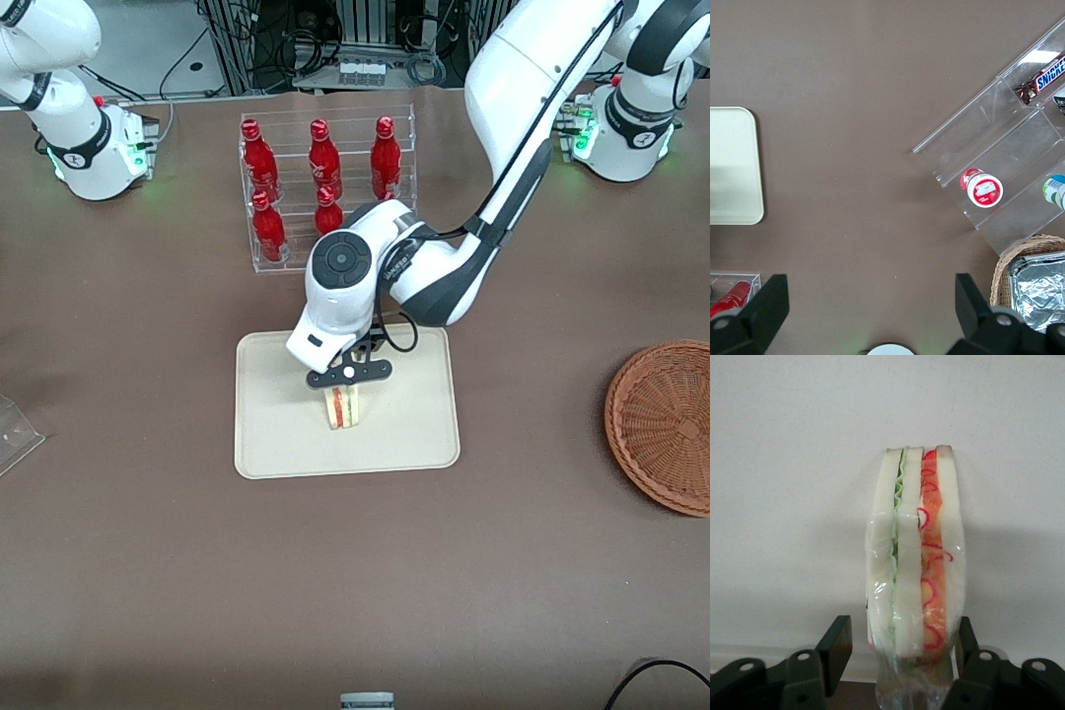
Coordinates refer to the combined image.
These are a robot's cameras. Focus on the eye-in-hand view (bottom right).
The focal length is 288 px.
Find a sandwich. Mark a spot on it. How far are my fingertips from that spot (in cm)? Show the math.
Where the fingertips would meet: at (904, 628), depth ≈ 16.3 cm
Sandwich: at (916, 561), depth ≈ 14.7 cm
Ahead = object depth - fingertip depth = 14.7 - 16.3 = -1.6 cm
Right of the fingertips ≈ 0.8 cm
Down from the fingertips ≈ -3.9 cm
Total distance = √(ahead² + right² + down²) = √((-1.6)² + 0.8² + (-3.9)²) = 4.3 cm
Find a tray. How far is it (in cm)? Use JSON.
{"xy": [799, 465], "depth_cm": 20.1}
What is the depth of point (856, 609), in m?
0.228
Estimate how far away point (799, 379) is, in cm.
18.8
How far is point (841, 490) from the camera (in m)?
0.206
